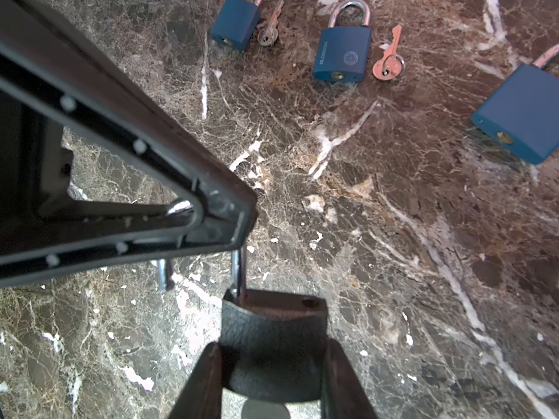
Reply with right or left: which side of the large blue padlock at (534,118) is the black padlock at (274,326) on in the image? left
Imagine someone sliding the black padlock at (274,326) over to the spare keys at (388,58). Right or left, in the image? right
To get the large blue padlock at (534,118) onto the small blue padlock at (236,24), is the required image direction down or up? up
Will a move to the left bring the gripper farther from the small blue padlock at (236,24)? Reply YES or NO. NO
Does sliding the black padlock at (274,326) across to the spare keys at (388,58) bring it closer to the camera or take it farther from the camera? farther
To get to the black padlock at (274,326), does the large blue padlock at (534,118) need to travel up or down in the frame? down
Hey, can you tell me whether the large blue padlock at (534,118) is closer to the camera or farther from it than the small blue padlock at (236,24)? closer
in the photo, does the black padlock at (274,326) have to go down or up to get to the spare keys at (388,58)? up
